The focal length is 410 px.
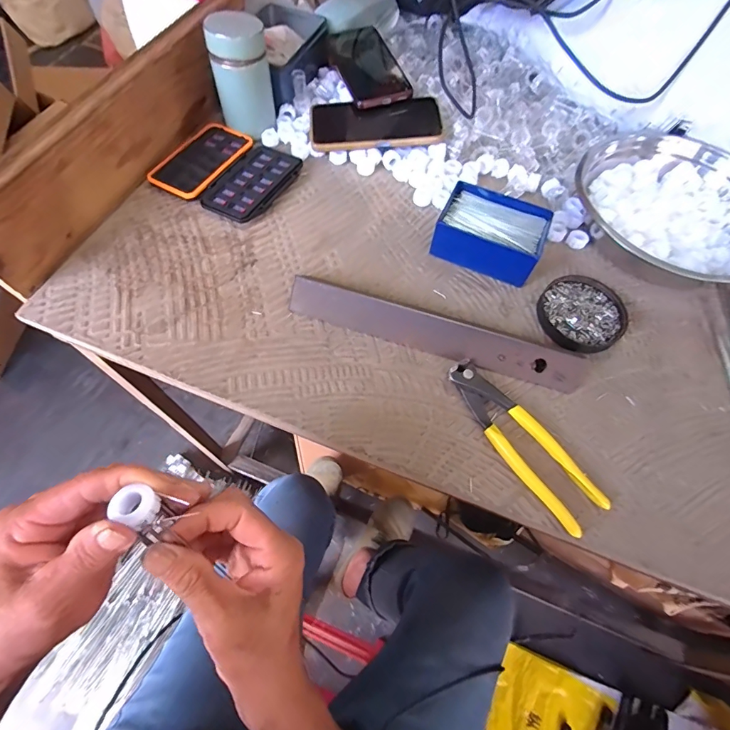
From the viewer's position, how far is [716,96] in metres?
0.467

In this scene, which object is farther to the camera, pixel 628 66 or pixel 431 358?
pixel 628 66

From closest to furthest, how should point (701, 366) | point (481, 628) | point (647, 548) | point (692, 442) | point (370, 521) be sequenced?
point (647, 548) → point (692, 442) → point (701, 366) → point (481, 628) → point (370, 521)

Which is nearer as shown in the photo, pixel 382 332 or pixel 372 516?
pixel 382 332

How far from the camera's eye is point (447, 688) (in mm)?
435

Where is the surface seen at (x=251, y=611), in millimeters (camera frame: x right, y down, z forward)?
(-59, 127, 213)

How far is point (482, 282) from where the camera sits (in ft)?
1.467

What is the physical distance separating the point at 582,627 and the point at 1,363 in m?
1.639

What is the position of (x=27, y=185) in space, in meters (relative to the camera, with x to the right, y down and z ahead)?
(-0.306, -0.163, 0.373)

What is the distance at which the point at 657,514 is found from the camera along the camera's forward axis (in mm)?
340

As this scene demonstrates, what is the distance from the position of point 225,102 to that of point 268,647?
571 millimetres

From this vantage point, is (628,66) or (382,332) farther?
(628,66)

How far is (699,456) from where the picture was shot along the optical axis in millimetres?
367

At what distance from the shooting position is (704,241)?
1.464 ft

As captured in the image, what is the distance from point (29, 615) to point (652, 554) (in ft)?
1.348

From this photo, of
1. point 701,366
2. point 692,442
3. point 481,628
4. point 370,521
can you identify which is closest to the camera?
point 692,442

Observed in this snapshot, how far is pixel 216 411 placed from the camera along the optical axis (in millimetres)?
1189

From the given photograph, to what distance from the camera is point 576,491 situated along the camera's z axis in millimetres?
345

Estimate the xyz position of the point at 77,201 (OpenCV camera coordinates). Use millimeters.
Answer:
(-299, -170, 429)

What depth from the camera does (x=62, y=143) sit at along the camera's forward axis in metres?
0.387

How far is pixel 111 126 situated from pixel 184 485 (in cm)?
41.8

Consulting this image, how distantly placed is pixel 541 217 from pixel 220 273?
13.78 inches

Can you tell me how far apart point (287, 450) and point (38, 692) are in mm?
673
